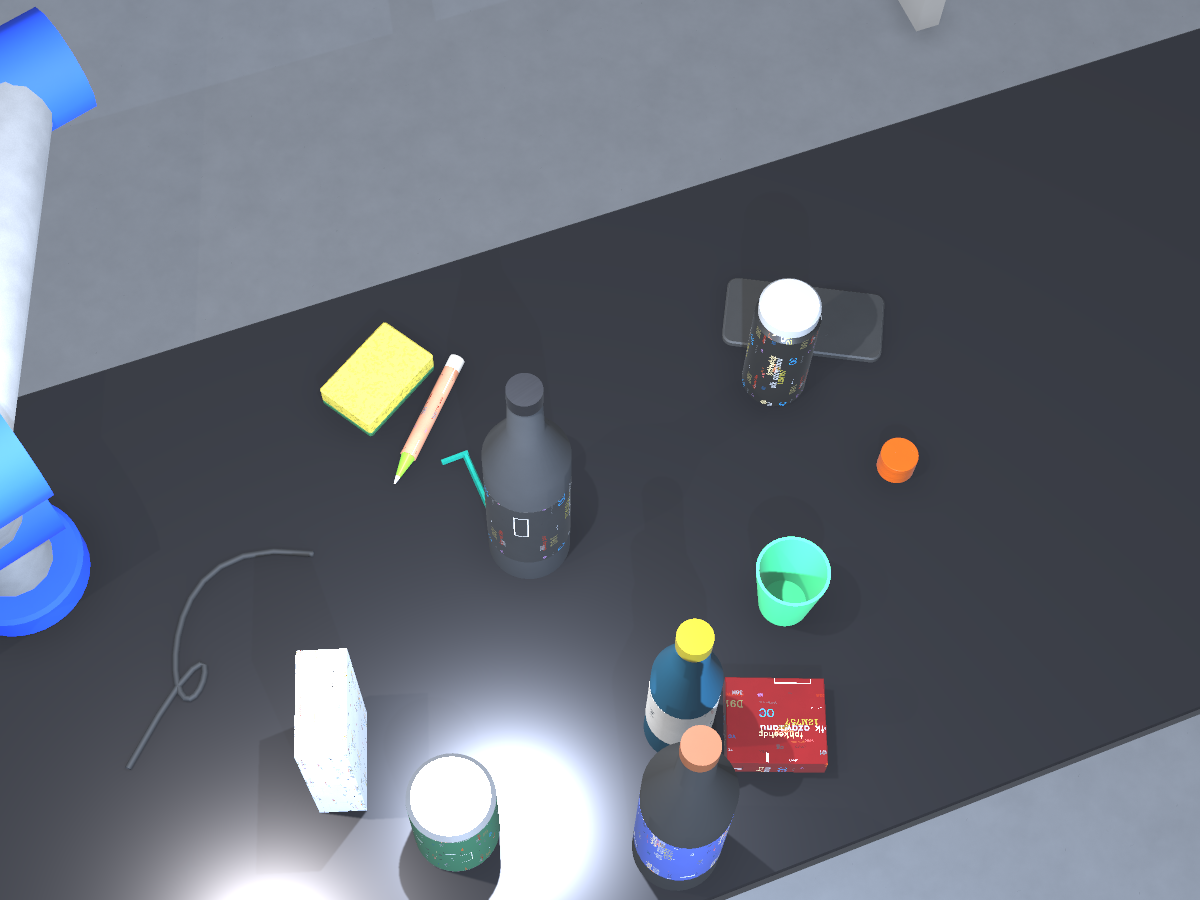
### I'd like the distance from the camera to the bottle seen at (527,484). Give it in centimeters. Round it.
about 147 centimetres

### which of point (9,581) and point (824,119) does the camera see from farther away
point (824,119)

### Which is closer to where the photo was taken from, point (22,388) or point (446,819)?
point (446,819)

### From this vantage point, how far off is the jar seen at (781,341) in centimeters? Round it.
about 161 centimetres

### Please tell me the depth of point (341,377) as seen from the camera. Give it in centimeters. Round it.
about 170 centimetres

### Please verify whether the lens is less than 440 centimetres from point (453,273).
yes

